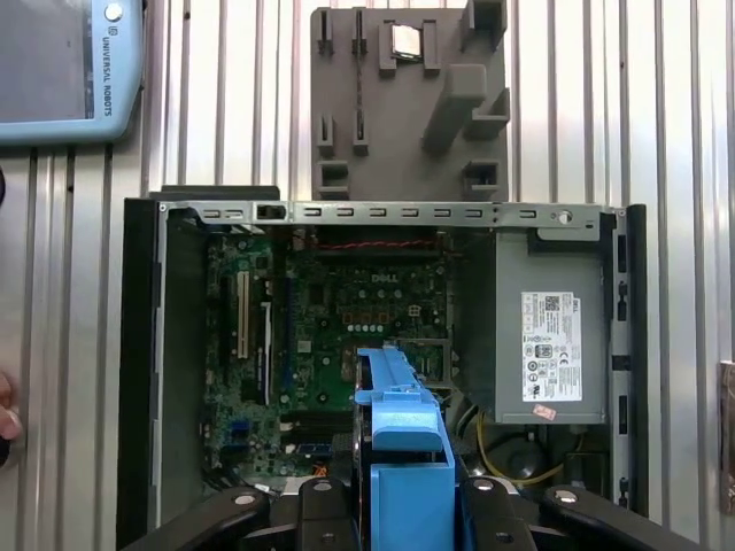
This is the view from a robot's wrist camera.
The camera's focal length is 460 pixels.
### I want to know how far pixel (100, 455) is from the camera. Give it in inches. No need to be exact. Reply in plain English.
Pixel (100, 455) appears at a camera distance of 19 inches.

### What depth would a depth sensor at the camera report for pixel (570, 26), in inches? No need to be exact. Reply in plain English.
Pixel (570, 26) has a depth from the camera of 20 inches.

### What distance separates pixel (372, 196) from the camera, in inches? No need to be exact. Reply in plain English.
The image puts pixel (372, 196) at a depth of 19 inches.

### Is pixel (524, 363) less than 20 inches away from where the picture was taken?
yes

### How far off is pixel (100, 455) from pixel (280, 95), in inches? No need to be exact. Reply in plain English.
The segment joining pixel (280, 95) and pixel (100, 455) has a length of 17 inches.

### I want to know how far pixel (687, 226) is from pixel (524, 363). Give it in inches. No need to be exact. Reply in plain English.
The straight-line distance between pixel (687, 226) and pixel (524, 363) is 12 inches.

